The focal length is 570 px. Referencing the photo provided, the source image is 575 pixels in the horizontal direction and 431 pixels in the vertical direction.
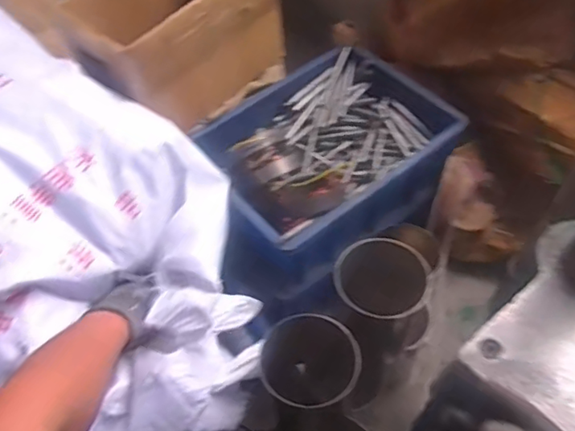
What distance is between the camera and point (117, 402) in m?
0.701

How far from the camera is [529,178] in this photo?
105.0 cm

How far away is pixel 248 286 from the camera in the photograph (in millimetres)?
968

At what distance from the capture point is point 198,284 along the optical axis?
73.2cm

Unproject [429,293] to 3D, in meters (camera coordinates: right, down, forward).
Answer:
(0.271, 0.155, 1.123)

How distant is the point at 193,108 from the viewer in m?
0.955

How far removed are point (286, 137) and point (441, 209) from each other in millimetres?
317

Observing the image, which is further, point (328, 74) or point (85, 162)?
point (328, 74)

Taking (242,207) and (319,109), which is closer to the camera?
(242,207)

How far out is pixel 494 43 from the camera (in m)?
1.067

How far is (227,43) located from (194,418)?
22.87 inches

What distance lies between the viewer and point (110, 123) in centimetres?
82.2

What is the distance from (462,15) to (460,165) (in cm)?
25.7

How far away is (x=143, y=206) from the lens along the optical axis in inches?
31.95

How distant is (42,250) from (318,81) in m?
0.612

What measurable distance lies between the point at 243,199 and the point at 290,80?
0.993ft

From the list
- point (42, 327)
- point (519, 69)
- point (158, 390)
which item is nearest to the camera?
point (158, 390)

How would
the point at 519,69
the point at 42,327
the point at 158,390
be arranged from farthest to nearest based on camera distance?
the point at 519,69 > the point at 42,327 > the point at 158,390

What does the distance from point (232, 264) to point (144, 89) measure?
31.1 cm

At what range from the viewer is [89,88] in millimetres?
837

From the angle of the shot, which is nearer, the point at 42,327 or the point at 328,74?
the point at 42,327

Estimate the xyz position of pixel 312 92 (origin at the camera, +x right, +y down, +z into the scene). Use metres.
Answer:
(0.042, -0.226, 1.099)

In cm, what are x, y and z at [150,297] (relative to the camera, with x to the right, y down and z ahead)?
(-18.9, 11.3, 76.8)
